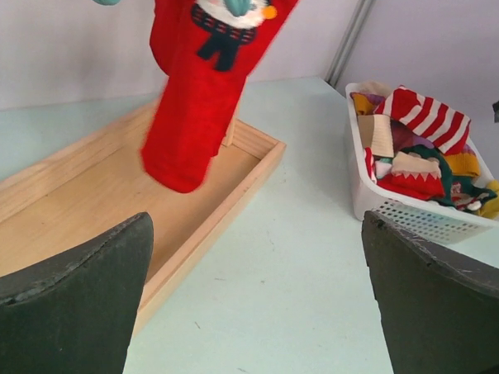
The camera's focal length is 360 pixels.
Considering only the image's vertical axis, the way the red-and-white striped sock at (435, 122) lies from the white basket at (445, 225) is up.
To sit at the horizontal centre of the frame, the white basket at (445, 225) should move left.
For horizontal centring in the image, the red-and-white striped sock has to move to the left.
